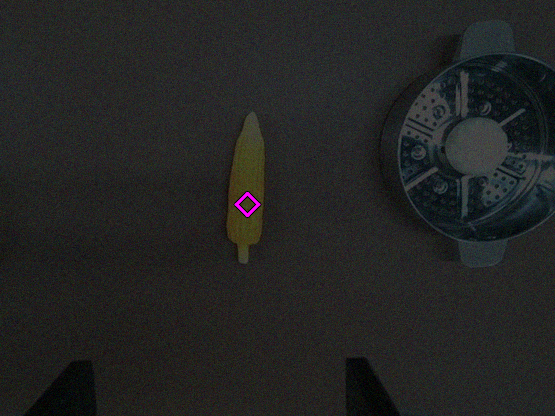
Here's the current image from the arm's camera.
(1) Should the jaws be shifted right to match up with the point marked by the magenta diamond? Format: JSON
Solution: {"result": true}
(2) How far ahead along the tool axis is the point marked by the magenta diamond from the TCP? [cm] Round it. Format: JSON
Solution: {"result_cm": 42}
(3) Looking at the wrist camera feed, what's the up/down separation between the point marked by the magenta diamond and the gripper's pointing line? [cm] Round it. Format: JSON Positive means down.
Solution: {"down_cm": -2}
